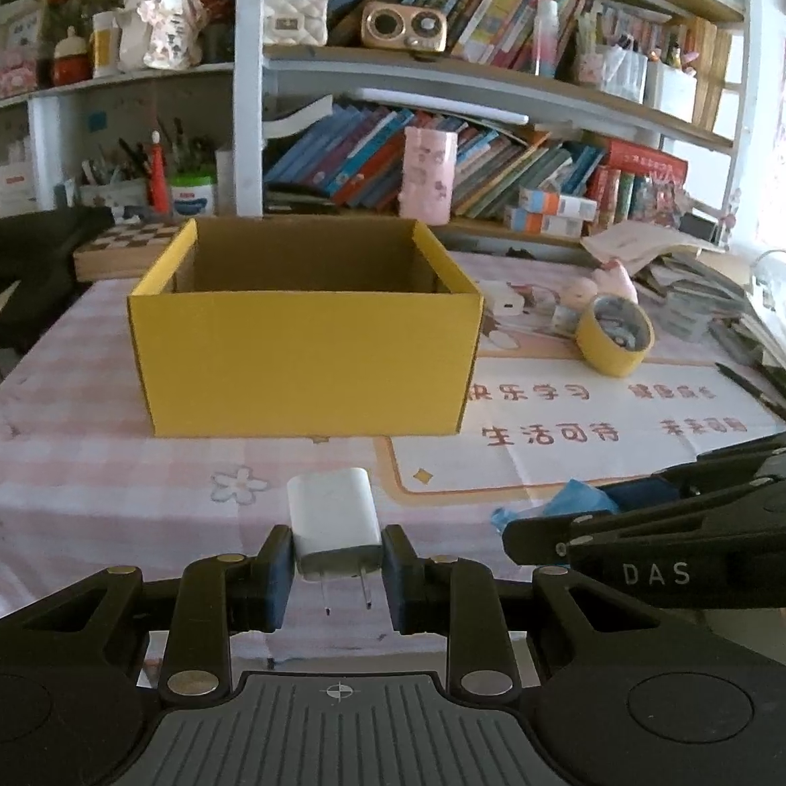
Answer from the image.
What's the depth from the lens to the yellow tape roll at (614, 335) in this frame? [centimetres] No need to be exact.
48

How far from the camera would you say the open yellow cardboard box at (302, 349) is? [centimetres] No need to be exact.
33

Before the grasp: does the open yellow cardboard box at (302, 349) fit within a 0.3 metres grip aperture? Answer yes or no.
Yes

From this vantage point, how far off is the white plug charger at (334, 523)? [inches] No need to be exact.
6

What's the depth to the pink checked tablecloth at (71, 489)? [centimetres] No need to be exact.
32

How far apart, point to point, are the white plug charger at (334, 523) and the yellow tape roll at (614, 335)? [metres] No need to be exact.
0.46

